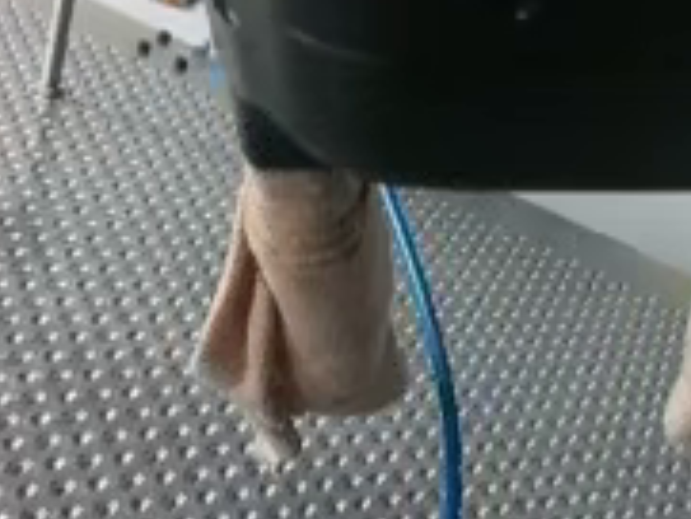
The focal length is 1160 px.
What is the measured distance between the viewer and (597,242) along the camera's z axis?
0.843 meters

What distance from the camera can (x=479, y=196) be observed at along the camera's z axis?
0.849 metres

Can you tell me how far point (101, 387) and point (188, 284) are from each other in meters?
0.107

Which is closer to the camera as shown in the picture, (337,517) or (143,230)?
(337,517)

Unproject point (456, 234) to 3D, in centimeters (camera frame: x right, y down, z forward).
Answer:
(7.5, -1.7, 78.8)

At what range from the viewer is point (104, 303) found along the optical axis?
61.4cm

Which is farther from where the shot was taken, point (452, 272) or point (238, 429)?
point (452, 272)

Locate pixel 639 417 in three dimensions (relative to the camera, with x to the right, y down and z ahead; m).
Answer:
(0.172, 0.093, 0.664)

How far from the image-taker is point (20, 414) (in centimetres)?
52.9

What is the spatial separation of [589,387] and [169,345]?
24.6 cm

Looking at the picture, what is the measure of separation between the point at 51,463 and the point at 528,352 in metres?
0.294

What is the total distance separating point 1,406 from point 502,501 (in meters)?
0.236

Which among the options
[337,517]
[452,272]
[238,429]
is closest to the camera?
[337,517]

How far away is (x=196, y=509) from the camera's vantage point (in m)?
0.509

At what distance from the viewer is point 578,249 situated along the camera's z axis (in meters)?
0.822

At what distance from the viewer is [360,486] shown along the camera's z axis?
1.799 feet

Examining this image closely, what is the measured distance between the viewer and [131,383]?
0.568 metres

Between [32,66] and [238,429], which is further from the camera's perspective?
[32,66]

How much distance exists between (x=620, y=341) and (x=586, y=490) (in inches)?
6.41

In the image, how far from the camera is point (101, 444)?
527 millimetres

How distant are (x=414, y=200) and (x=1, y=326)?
1.057 ft

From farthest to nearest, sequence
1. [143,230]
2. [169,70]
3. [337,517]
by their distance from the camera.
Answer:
1. [169,70]
2. [143,230]
3. [337,517]

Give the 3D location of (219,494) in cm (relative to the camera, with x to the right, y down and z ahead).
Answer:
(-5.5, 10.4, 52.1)
